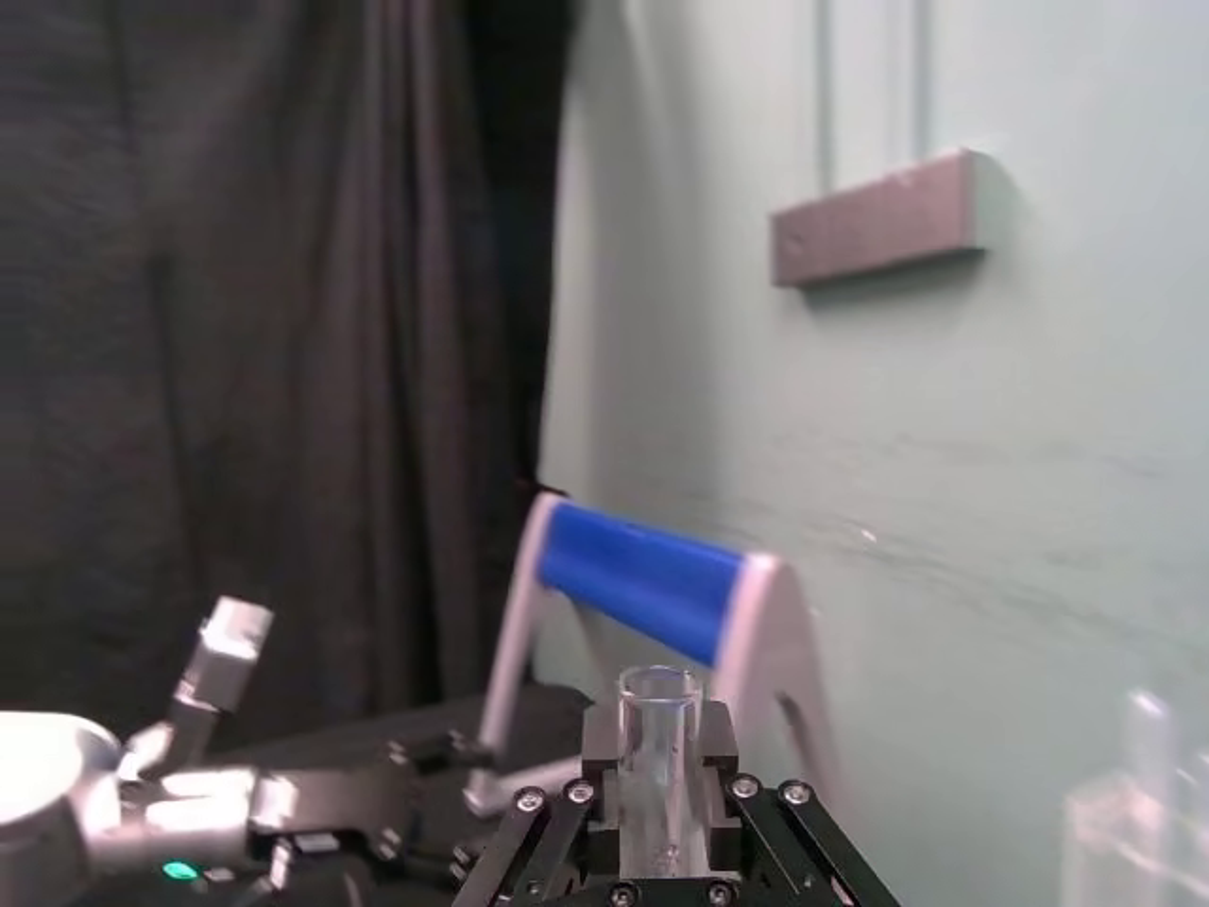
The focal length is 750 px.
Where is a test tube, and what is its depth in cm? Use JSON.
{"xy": [662, 741], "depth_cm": 15.1}
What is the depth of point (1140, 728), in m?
0.306
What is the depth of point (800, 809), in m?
0.143
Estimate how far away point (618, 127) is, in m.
1.233
